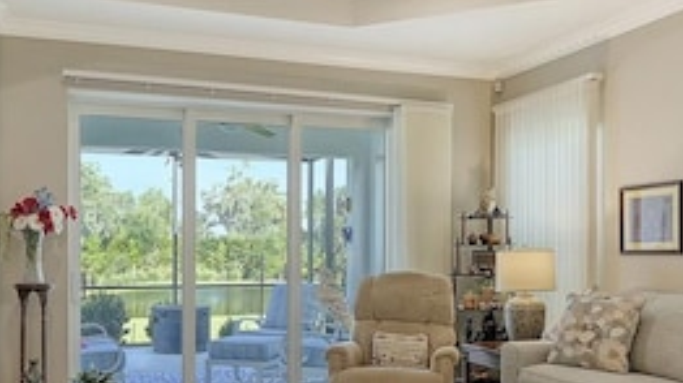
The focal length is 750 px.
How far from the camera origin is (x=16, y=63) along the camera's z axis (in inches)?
199

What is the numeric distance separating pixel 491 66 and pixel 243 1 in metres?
2.30

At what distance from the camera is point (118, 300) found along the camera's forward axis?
18.4 feet

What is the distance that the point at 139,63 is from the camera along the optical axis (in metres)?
5.44

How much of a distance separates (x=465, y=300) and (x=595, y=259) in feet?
3.37

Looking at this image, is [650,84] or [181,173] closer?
[650,84]

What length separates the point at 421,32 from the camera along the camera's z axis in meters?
5.41

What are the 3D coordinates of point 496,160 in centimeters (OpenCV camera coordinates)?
(130, -24, 636)

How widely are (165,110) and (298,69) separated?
1073 mm

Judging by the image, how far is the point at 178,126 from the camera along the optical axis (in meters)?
5.80

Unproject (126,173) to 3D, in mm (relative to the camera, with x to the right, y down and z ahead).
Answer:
(-1643, -123, 5677)

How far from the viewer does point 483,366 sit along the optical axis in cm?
515

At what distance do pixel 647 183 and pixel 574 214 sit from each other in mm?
611

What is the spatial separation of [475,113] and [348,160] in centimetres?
115

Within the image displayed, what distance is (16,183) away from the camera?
497 centimetres

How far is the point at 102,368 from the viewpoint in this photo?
18.0 ft

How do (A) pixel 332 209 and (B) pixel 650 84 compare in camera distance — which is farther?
(A) pixel 332 209

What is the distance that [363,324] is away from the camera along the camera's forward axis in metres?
5.03

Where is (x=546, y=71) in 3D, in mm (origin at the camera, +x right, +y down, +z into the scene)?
(1571, -904, 5892)

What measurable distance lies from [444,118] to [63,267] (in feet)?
10.5
